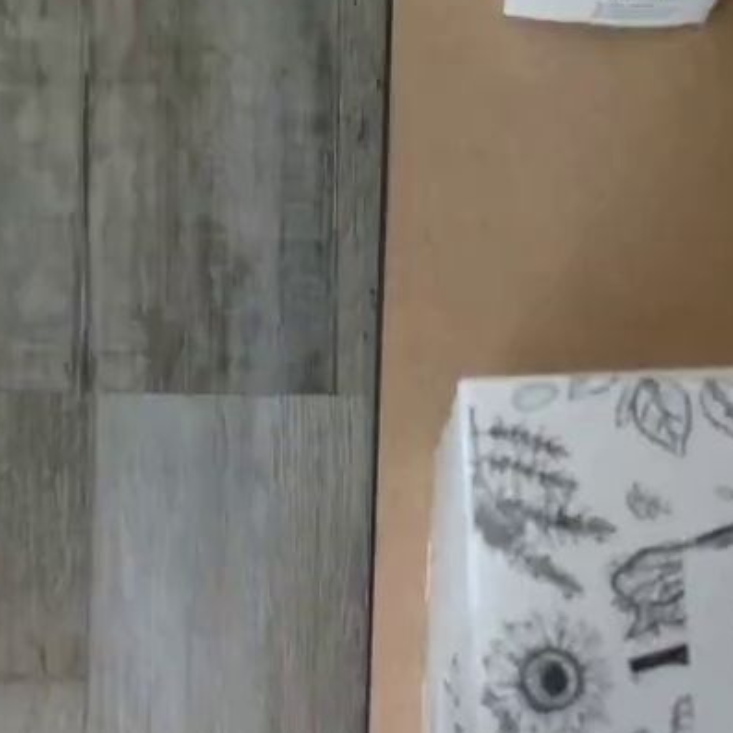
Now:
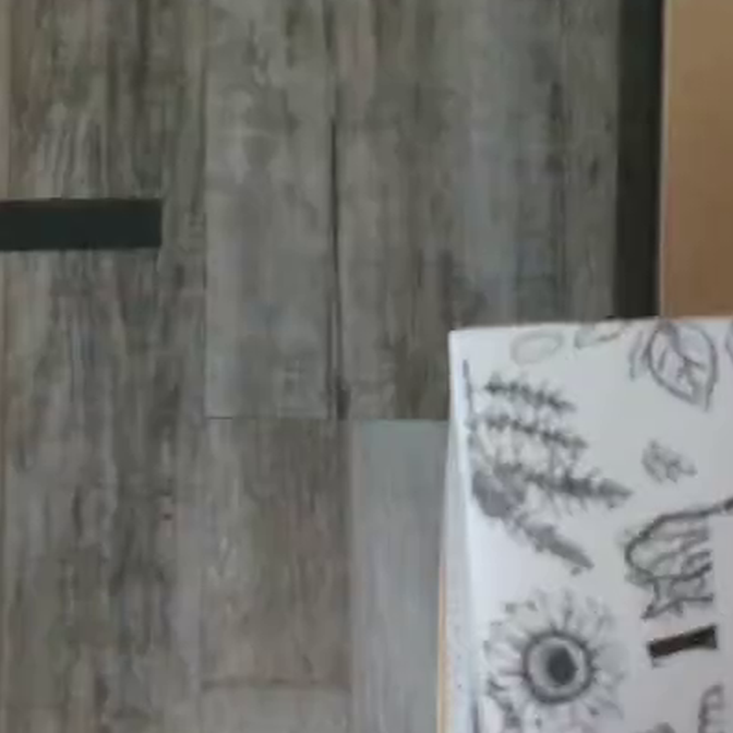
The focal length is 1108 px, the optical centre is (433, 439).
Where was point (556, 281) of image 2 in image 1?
[322, 247]
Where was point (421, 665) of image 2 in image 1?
[167, 657]
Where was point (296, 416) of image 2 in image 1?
[37, 388]
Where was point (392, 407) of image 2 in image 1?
[142, 379]
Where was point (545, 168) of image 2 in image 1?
[311, 128]
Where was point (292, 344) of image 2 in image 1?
[35, 312]
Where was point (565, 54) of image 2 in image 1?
[335, 10]
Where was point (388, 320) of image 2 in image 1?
[141, 287]
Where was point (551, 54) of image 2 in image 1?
[319, 10]
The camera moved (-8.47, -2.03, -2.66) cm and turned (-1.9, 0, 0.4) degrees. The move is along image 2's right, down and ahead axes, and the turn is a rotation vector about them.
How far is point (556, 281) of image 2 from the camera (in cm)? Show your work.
In image 1: (322, 247)
Lens distortion: small
Corrected for the turn = (322, 247) rotated by (1.9, 0, -0.4) degrees = (320, 210)
Shift in x = 320 - 556 = -236 px
Pixels from centre = 320 - 433 = -113 px
Depth = (focal length * move right - pixels from centre * move ahead) / shift = (1108 * (-8.47) - (-113) * (-2.66)) / (-236) = (-9384.76 - 300.58) / (-236) = -9685.34 / (-236) = 41.0 cm
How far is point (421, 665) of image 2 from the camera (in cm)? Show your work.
In image 1: (167, 657)
Lens distortion: small
Corrected for the turn = (167, 657) rotated by (1.9, 0, -0.4) degrees = (170, 621)
Shift in x = 170 - 421 = -251 px
Pixels from centre = 170 - 433 = -263 px
Depth = (focal length * move right - pixels from centre * move ahead) / shift = (1108 * (-8.47) - (-263) * (-2.66)) / (-251) = (-9384.76 - 699.58) / (-251) = -10084.34 / (-251) = 40.2 cm
